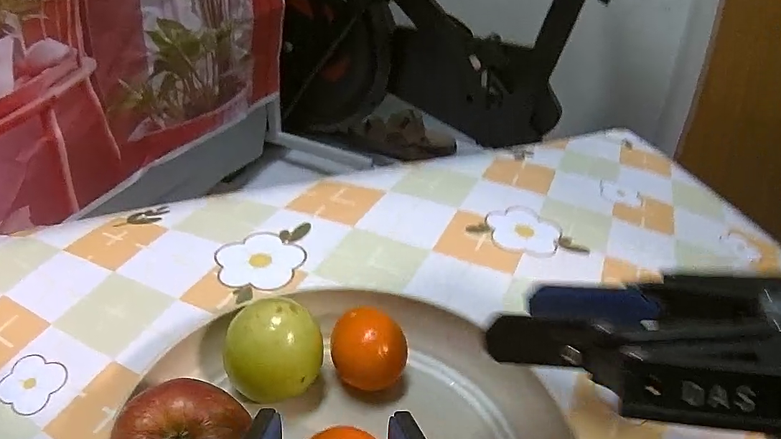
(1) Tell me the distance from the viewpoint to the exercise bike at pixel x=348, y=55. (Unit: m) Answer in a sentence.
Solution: The distance between the lens and the exercise bike at pixel x=348, y=55 is 1.184 m.
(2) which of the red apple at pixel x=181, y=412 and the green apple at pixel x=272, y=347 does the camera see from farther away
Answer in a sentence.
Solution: Checking the red apple at pixel x=181, y=412 against the green apple at pixel x=272, y=347, the farther from the camera turns out to be the green apple.
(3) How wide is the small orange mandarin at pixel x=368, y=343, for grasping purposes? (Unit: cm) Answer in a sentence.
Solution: The real width of the small orange mandarin at pixel x=368, y=343 is roughly 3.5 cm.
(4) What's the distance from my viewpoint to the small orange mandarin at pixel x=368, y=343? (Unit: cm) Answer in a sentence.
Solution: The camera sees the small orange mandarin at pixel x=368, y=343 at a depth of 23.6 cm.
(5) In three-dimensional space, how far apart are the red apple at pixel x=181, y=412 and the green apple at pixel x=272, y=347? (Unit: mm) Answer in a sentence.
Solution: The distance from the red apple at pixel x=181, y=412 to the green apple at pixel x=272, y=347 is 57 mm.
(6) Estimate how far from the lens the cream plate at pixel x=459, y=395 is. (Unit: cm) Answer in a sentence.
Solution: The depth of the cream plate at pixel x=459, y=395 is 24.7 cm.
